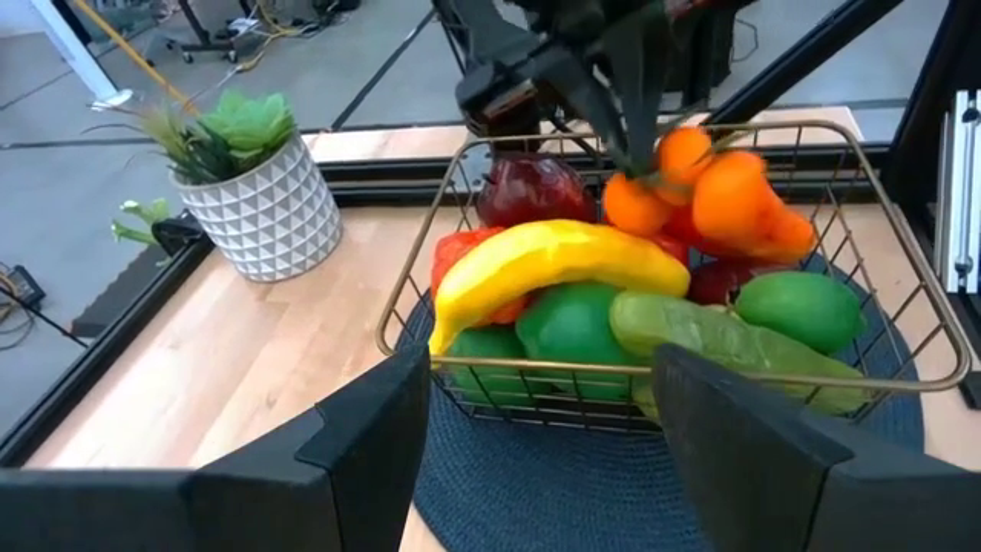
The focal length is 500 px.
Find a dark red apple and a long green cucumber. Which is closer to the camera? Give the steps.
Dark red apple: pixel (531, 193), depth ~ 34.9 cm
Long green cucumber: pixel (721, 341), depth ~ 23.8 cm
Compare the depths: 23.8 < 34.9
Closer to the camera: long green cucumber
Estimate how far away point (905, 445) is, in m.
0.302
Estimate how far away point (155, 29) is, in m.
4.459
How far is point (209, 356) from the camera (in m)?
0.471
